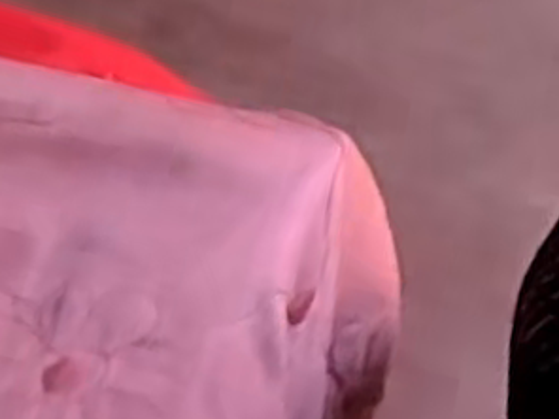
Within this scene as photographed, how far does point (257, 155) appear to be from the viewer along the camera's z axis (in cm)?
39.0

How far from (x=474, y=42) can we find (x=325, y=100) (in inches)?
6.73

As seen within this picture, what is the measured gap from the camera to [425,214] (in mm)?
909

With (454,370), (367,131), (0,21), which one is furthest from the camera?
(367,131)

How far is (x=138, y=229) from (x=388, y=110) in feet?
2.105

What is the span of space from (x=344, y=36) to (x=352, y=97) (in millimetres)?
88

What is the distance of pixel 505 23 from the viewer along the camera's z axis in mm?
1106

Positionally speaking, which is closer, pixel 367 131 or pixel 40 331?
pixel 40 331

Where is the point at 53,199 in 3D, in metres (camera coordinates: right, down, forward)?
(-0.070, -0.003, 0.383)

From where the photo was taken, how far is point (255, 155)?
39.0cm

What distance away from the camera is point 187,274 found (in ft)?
1.216

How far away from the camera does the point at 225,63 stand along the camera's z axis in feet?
3.329

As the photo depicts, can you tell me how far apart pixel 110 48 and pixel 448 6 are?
1.480 feet

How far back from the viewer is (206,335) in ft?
1.164

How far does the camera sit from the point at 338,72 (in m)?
1.022

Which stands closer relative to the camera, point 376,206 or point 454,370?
point 376,206

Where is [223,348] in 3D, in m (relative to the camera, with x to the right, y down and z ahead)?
(-0.016, 0.040, 0.354)

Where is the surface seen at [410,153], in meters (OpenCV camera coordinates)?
(0.101, -0.043, 0.962)

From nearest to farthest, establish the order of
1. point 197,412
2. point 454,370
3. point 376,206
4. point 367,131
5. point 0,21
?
point 197,412 < point 376,206 < point 0,21 < point 454,370 < point 367,131

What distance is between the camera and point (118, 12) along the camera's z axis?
1.040 metres

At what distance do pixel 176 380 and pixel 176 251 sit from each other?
4.4cm

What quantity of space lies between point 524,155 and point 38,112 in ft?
2.103
